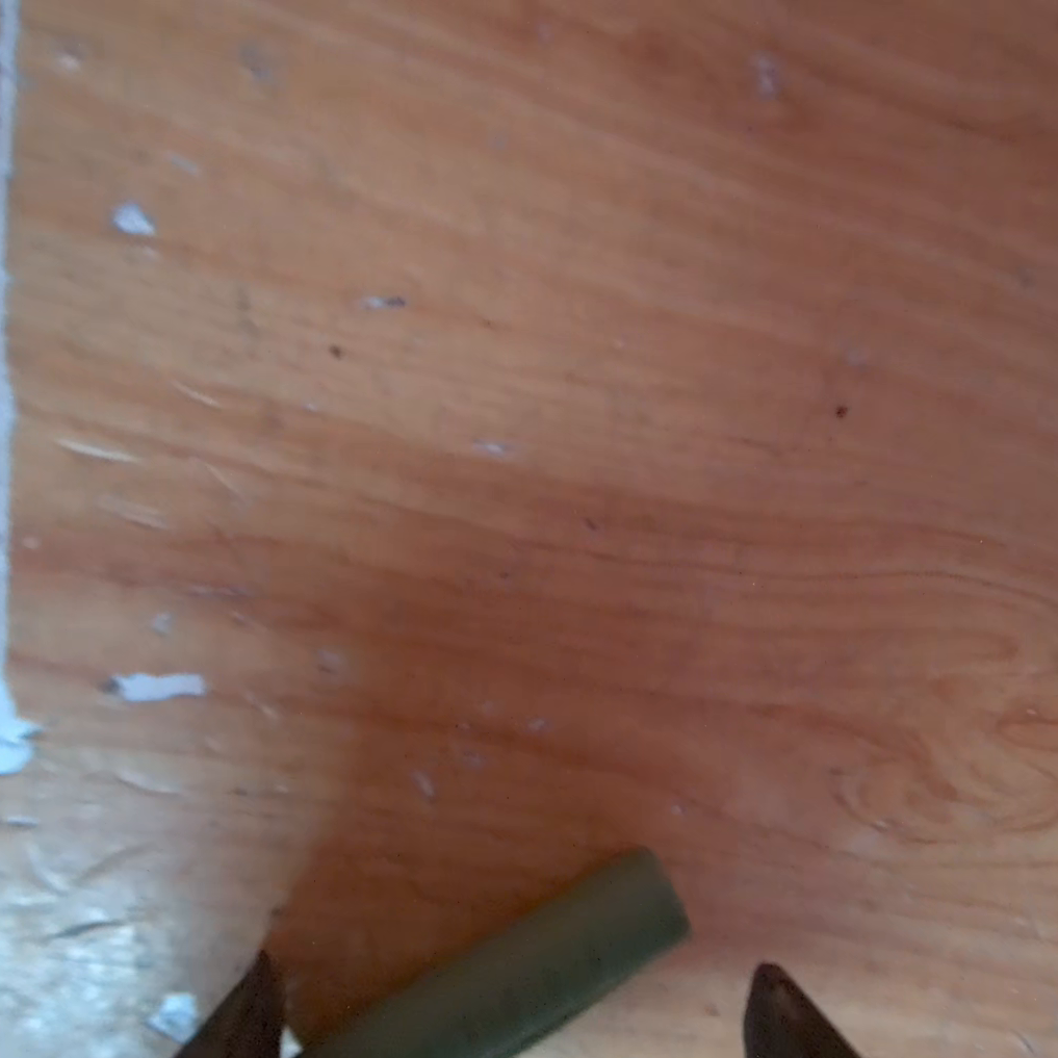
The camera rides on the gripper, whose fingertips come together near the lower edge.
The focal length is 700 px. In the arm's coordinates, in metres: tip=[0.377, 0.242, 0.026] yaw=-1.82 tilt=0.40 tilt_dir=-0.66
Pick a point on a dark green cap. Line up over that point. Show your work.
Dark green cap: at (489, 1000)
Where the gripper would land: (507, 1002)
Gap right in the image ≈ -0.003 m
Gap up in the image ≈ -0.001 m
Image right, in the arm's axes = (cos(yaw), sin(yaw)) = (cos(-1.82), sin(-1.82)) = (-0.247, -0.969)
Image up, in the arm's axes = (-sin(yaw), cos(yaw)) = (0.969, -0.247)
Move = gap right · image right + gap up · image up = -0.003 · (-0.247, -0.969) + (-0.001) · (0.969, -0.247) = (0.000, 0.003) m
New position = tip + move = (0.377, 0.242) + (0.000, 0.003) = (0.377, 0.245) m
Distance to move = √(0.000² + 0.003²) = 0.003 m
Lined up before the move (within 0.02 m)? 0.003 < 0.02, so yes
